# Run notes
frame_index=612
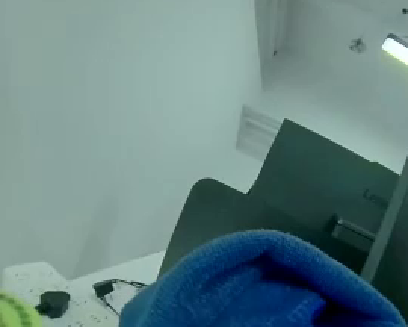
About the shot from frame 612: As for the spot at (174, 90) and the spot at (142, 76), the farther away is the spot at (174, 90).
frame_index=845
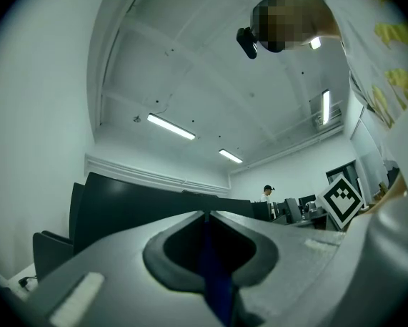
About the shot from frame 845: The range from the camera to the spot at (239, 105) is 2.4 metres.
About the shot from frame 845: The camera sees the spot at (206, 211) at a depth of 0.3 metres.
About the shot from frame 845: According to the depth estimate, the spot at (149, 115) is 1.9 metres from the camera.
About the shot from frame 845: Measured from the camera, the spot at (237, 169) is 4.5 metres away.
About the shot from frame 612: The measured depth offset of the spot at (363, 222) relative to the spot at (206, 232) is 0.1 metres.
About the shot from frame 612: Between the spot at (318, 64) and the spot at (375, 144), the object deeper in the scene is the spot at (318, 64).
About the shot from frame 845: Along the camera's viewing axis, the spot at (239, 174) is 4.5 metres out.
